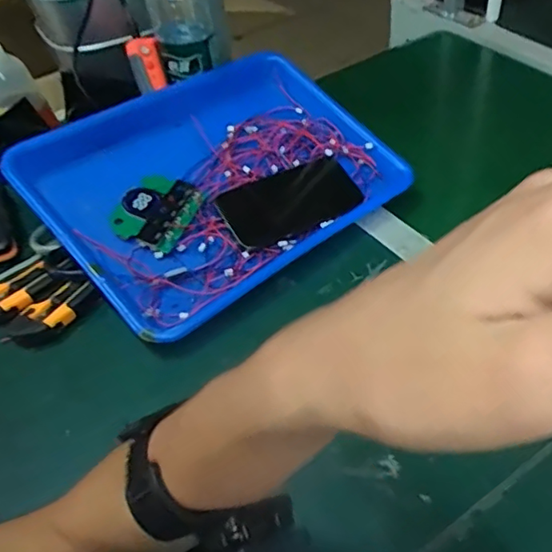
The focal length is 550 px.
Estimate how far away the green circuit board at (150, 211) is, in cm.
53.6
